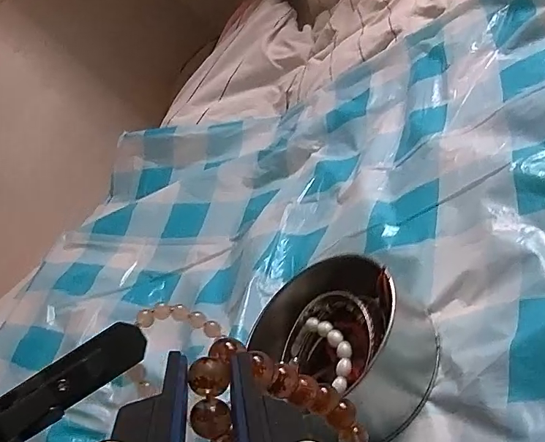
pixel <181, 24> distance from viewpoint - 120.4 centimeters
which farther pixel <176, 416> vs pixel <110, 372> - pixel <110, 372>
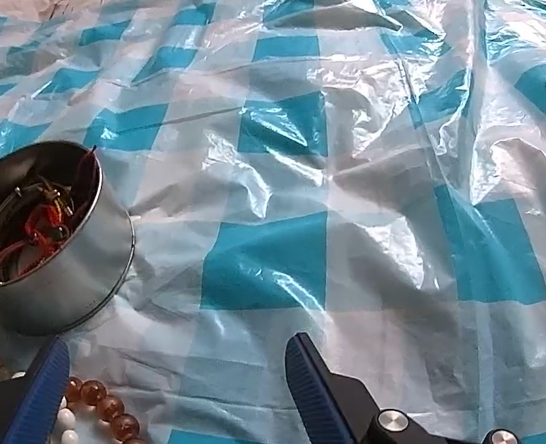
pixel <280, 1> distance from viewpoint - 40.1 centimeters
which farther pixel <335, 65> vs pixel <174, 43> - pixel <174, 43>
